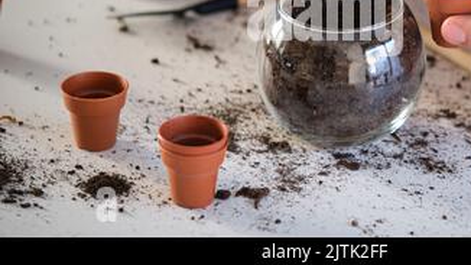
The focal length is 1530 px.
distance camera to the small terracotta pot at 192,158	805 millimetres
point 444,131 depth	904 millimetres
depth of the round glass vase	830 millimetres
the small terracotta pot at 192,158 ↔ the round glass vase at 340,61 distance	96 millimetres
point 285,107 depth	851 millimetres
range point 87,55 to point 444,131	237 millimetres
point 87,55 depth (from camera)	975 millimetres
point 298,48 observed depth	837 millimetres
